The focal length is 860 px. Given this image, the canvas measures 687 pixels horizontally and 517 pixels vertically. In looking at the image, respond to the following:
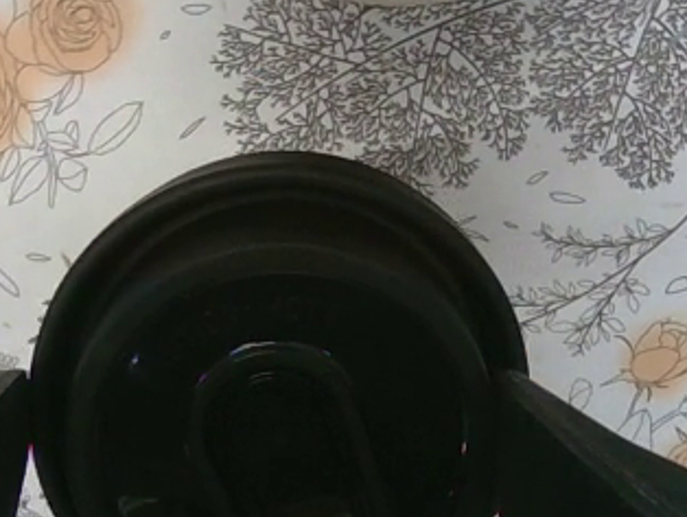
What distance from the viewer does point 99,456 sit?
142 mm

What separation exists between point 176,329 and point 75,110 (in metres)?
0.125

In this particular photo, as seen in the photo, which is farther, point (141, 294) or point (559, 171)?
point (559, 171)

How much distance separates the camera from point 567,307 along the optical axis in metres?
0.244

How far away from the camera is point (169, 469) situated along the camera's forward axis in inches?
5.72

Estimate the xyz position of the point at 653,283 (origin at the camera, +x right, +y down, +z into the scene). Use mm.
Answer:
(84, 7, 242)

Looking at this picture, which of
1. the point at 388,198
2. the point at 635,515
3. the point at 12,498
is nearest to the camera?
the point at 635,515

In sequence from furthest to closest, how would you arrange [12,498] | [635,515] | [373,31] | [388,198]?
[373,31] → [388,198] → [12,498] → [635,515]

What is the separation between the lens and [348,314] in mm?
138

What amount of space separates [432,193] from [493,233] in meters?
0.020

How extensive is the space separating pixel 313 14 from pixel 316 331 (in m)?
0.120

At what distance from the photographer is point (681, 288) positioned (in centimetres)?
24.1

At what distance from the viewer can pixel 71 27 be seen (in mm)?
235

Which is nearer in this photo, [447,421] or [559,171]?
[447,421]

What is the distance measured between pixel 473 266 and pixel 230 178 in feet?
0.149

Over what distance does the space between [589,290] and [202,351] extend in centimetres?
13.8

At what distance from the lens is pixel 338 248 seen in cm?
13.6

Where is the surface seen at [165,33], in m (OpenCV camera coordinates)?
(-0.049, -0.061, 0.234)

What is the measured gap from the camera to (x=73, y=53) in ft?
0.775

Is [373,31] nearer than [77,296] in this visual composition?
No

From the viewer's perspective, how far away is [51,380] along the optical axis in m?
0.143

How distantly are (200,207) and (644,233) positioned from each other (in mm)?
142

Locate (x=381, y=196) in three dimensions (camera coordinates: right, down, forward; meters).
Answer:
(0.006, -0.011, 0.149)
